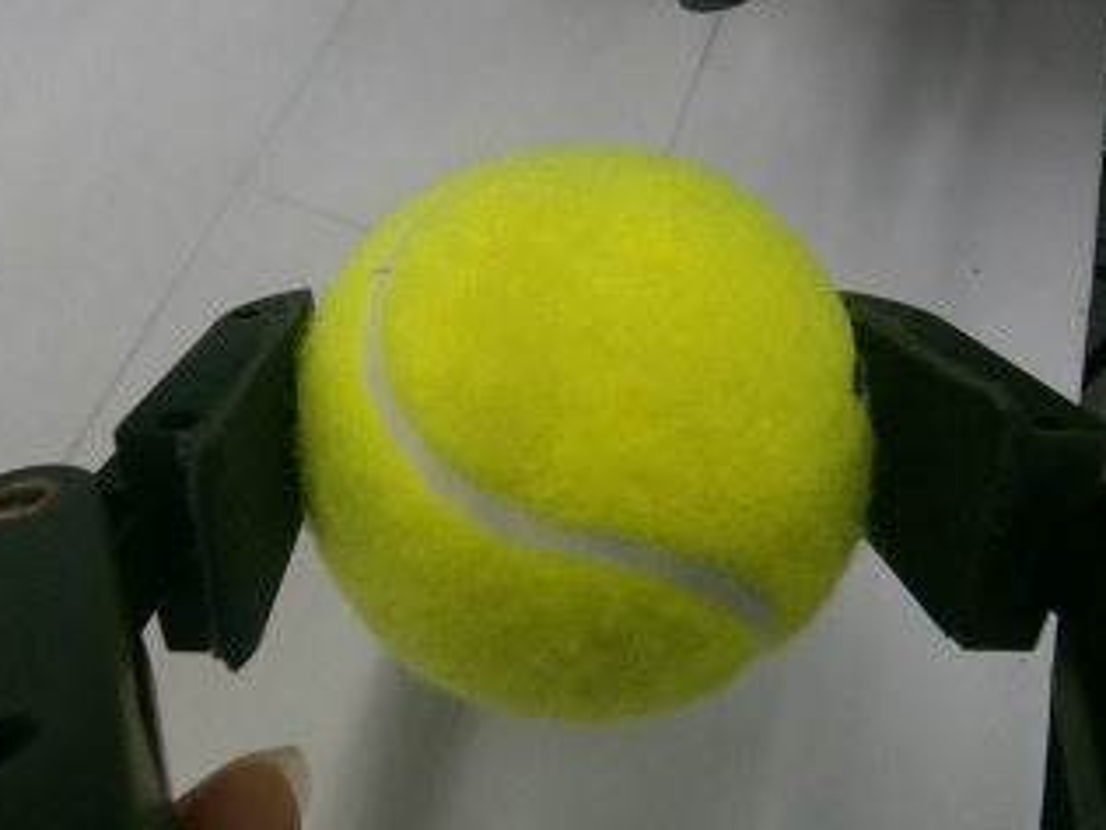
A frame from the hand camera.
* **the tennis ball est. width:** 2.7 inches.
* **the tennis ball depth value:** 3.1 inches.
